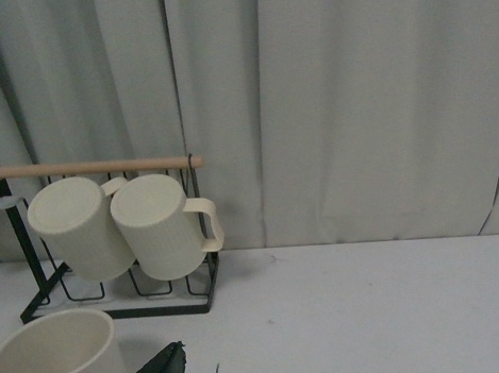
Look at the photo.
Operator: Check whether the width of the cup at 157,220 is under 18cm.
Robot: Yes.
